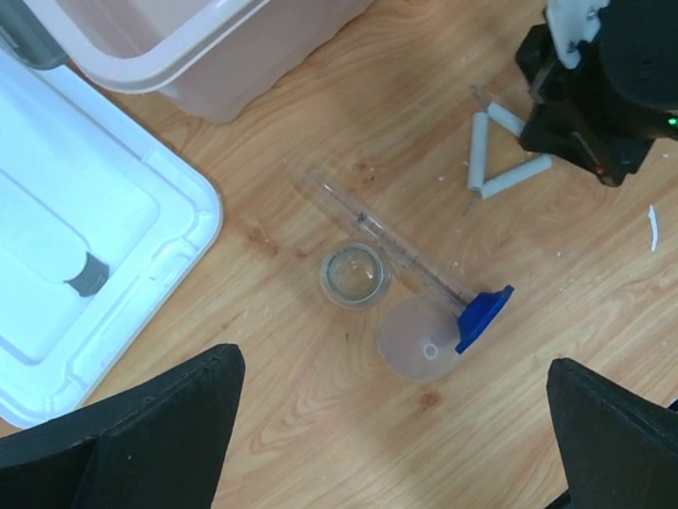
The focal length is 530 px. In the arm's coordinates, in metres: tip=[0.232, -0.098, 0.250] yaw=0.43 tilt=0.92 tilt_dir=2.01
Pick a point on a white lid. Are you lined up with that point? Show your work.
White lid: pixel (31, 202)
Spot straight below the gripper: (397, 337)
Error right in the image ≈ -0.268 m
Error up in the image ≈ 0.091 m
Image right, in the arm's axes = (cos(yaw), sin(yaw)) = (cos(0.43), sin(0.43)) = (0.909, 0.417)
Image up, in the arm's axes = (-sin(yaw), cos(yaw)) = (-0.417, 0.909)
Move = error right × image right + error up × image up = -0.268 × (0.909, 0.417) + 0.091 × (-0.417, 0.909) = (-0.282, -0.029) m
New position = tip + move = (0.232, -0.098) + (-0.282, -0.029) = (-0.050, -0.127) m
Length of the move = √((-0.282)² + (-0.029)²) = 0.283 m
Lined up (within 0.02 m)? 0.283 ≥ 0.02, so no
